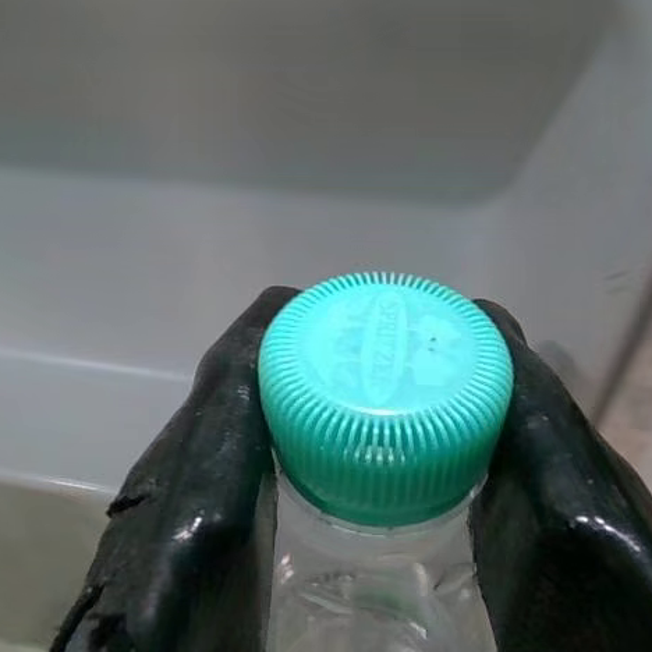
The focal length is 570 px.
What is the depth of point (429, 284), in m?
0.081
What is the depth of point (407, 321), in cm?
7.4
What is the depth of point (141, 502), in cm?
5.9
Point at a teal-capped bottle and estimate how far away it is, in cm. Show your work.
Pixel: (387, 369)
Edges: (277, 461), (488, 461)
Span in the image = 488 − 277 = 211 px
True span ≈ 2.5 cm
Distance = focal length × true span ÷ span in the image = 570 × 2.5 ÷ 211 = 6.8 cm
